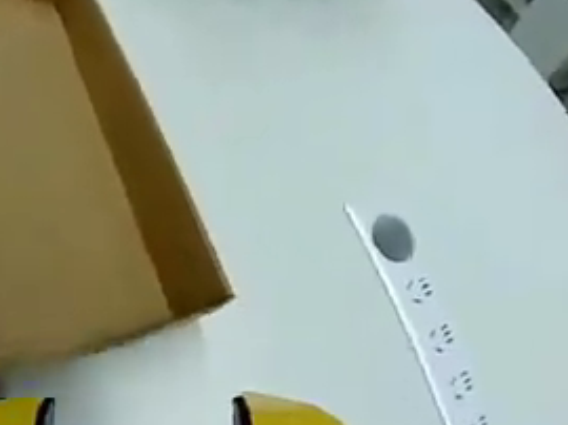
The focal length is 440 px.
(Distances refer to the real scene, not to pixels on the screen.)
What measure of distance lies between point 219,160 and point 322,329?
0.138 m

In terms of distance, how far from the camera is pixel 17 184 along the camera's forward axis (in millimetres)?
194

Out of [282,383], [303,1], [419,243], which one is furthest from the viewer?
[303,1]

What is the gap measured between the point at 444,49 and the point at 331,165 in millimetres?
333

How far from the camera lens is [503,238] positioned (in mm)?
410

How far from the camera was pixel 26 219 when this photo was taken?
0.187m

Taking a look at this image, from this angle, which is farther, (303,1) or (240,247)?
(303,1)

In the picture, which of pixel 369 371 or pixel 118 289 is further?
pixel 369 371

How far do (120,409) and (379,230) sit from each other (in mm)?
227

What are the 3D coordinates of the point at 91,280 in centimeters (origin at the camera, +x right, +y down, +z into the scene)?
(-9.3, 3.4, 20.1)

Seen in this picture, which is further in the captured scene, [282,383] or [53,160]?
[282,383]

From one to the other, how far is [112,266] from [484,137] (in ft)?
1.443

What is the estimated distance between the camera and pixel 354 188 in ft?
1.164

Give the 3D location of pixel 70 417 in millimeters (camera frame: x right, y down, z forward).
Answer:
(-105, 111, 197)

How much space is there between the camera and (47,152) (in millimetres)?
222

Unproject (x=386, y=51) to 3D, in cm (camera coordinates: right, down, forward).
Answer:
(12.8, -18.1, 48.7)

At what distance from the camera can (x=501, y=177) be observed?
459 mm

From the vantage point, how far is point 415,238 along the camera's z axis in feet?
1.169

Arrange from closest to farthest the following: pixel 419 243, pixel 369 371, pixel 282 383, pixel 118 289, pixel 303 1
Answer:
pixel 118 289 < pixel 282 383 < pixel 369 371 < pixel 419 243 < pixel 303 1

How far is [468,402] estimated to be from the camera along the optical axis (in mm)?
304

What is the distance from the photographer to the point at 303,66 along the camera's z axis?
41.0 cm

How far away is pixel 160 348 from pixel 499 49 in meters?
0.710
